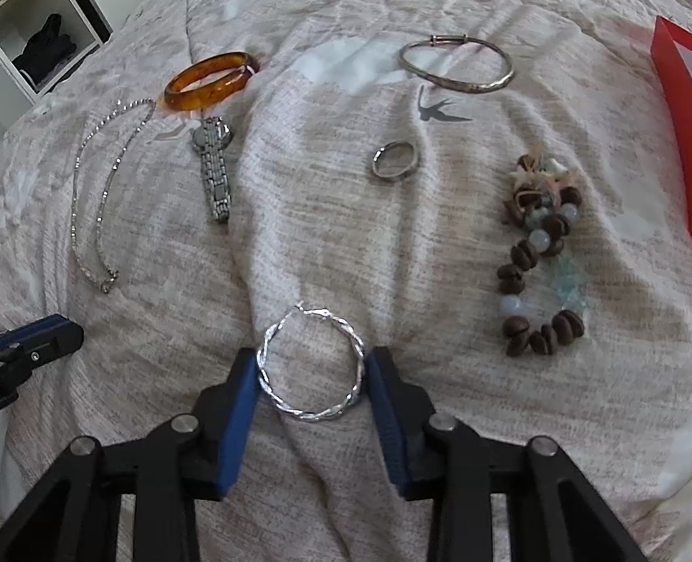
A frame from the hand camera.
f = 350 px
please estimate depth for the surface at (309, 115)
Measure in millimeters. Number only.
162
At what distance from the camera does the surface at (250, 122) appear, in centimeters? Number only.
15.2
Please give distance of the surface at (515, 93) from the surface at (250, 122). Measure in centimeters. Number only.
13.5
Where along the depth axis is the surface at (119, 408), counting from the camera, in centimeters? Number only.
12.8
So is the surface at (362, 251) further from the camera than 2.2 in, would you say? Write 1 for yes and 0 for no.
1
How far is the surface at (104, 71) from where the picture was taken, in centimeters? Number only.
34.5
